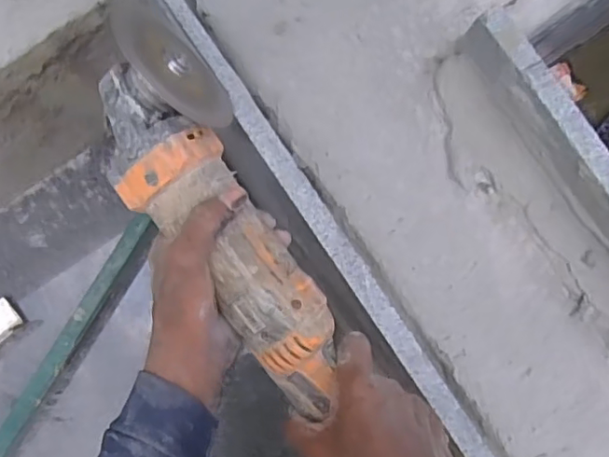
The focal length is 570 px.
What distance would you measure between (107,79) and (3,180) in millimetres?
384

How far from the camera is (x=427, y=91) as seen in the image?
51.0 cm

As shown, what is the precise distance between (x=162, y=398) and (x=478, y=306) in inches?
10.94

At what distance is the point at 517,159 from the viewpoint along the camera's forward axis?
0.50 meters

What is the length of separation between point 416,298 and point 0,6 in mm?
443

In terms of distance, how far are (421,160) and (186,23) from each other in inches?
8.79

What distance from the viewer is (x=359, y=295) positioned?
16.98 inches

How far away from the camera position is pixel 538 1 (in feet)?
1.74

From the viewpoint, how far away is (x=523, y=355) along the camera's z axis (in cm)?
49.9

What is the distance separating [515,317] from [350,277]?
161mm

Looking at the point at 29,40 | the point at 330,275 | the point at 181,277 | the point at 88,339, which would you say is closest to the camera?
the point at 181,277

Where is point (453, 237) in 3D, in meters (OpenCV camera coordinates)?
(0.121, 0.008, 0.502)

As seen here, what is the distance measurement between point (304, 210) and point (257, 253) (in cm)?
6.2

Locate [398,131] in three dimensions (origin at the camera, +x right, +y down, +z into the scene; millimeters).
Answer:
(77, -82, 506)

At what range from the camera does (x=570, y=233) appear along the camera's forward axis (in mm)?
504

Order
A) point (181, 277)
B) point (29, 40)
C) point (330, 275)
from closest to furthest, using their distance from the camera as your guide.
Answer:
1. point (181, 277)
2. point (330, 275)
3. point (29, 40)

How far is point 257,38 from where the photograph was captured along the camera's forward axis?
502mm

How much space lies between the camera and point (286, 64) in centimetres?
50.1

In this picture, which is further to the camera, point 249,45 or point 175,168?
point 249,45

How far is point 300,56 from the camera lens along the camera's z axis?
1.645 feet

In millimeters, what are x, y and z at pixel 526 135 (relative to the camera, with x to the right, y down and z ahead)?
(174, -74, 490)

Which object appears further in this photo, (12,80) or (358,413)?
(12,80)

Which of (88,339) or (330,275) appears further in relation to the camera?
(88,339)
